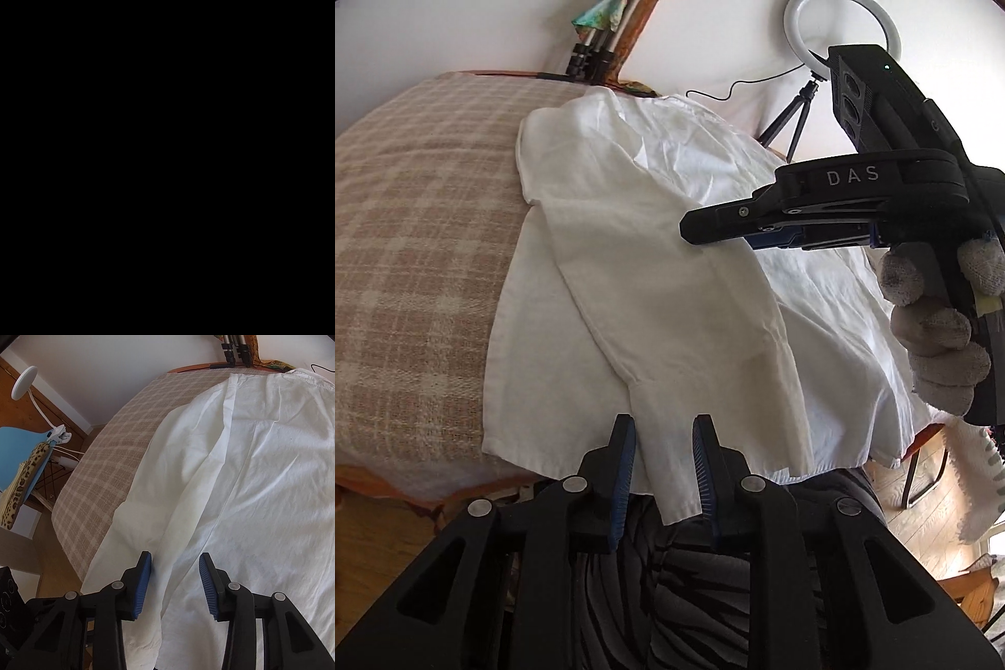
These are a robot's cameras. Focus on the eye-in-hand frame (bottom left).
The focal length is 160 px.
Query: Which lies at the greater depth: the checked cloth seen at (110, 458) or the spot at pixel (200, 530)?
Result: The more distant is the checked cloth seen at (110, 458).
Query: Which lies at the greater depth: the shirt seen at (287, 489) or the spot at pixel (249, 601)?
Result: The more distant is the shirt seen at (287, 489).
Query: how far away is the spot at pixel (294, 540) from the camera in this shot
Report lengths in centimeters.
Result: I'd say 9.9 cm.
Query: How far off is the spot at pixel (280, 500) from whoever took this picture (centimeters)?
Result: That's 11.9 cm.
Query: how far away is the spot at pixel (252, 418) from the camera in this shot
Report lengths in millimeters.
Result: I'd estimate 170 mm.
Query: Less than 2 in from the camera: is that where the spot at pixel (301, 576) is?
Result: No.
